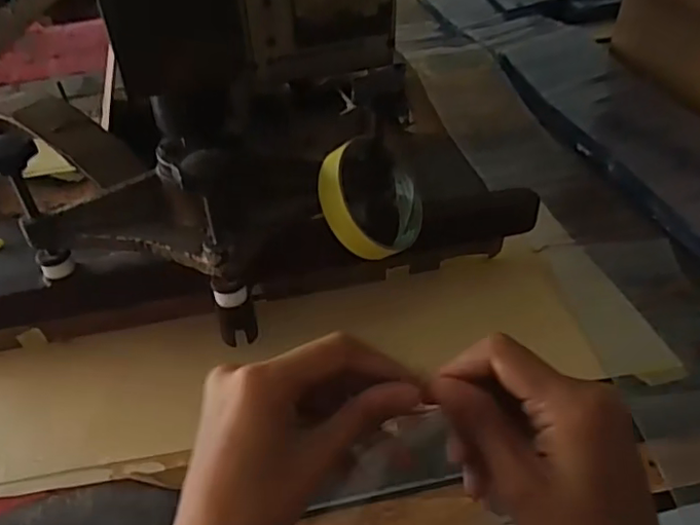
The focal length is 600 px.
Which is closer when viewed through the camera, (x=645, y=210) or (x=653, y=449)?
(x=653, y=449)

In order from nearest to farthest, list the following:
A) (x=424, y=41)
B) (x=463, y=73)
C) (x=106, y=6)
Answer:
(x=106, y=6)
(x=463, y=73)
(x=424, y=41)

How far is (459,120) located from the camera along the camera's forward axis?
27.67 inches

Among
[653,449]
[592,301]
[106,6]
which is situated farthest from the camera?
[592,301]

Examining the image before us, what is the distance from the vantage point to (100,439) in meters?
0.382

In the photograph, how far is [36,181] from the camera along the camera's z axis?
642 mm

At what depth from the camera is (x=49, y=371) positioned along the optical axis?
0.433m

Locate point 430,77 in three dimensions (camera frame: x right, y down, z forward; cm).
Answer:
(9.7, -22.4, 78.3)

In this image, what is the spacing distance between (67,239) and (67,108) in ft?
0.479

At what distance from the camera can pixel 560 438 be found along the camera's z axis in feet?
0.728

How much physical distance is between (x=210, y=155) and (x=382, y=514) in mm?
231

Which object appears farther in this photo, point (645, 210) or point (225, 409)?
point (645, 210)

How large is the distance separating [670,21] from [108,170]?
59.8cm

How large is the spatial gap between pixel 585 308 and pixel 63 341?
410mm

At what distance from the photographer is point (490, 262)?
521 mm

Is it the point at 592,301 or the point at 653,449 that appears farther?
the point at 592,301

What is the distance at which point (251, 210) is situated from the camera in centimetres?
39.5

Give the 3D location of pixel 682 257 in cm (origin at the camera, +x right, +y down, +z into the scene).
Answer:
(27.1, -0.1, 51.3)

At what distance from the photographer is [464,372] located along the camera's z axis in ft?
0.797

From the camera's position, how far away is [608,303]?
47.3 cm

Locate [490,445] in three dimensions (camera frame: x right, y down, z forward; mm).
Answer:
(56, 74, 237)

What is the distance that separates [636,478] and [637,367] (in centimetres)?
20.7

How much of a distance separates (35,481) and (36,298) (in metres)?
0.132
